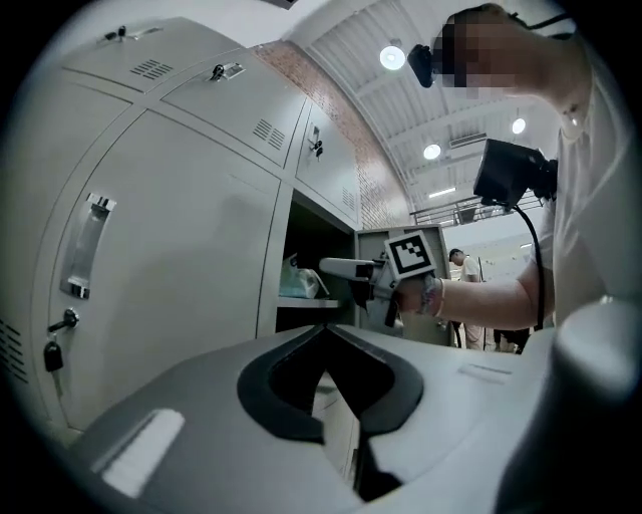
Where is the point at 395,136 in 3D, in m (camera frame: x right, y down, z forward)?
(2.244, -3.599, 3.610)

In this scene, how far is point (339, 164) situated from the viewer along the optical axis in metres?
0.47

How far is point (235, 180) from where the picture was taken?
0.20 metres

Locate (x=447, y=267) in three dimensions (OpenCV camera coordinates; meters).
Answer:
(0.332, 0.033, 0.330)

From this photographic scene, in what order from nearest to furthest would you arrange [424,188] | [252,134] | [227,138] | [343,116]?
[227,138] < [252,134] < [343,116] < [424,188]

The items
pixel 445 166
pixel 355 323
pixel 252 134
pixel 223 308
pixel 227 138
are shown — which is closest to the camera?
pixel 223 308

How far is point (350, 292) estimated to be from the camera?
41.7 centimetres

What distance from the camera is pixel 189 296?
0.442 ft

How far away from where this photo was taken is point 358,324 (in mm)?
378

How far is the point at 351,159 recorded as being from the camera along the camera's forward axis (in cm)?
56.4

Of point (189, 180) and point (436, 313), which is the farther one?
point (436, 313)

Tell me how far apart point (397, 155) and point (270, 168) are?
224.45 inches

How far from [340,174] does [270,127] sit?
260 millimetres

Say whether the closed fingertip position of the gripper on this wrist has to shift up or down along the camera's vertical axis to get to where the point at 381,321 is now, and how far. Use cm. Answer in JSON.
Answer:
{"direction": "down", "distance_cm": 5.3}

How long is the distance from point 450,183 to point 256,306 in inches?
282.34

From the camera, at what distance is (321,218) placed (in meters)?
0.38

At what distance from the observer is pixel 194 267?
5.68 inches

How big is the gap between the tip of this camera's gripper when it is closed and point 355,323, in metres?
0.31

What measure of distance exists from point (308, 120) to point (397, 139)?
16.921ft

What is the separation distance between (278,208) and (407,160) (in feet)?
19.69

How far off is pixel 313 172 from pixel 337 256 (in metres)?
0.26

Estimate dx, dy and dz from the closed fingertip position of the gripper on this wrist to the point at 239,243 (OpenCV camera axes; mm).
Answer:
(-121, -69, 83)

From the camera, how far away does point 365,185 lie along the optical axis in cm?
182.1

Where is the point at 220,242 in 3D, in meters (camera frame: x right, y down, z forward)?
(-0.130, -0.016, 0.173)

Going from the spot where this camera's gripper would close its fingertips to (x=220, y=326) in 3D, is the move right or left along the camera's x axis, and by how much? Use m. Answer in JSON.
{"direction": "left", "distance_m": 0.131}

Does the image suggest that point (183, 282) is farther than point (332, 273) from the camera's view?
No

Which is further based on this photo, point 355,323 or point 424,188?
point 424,188
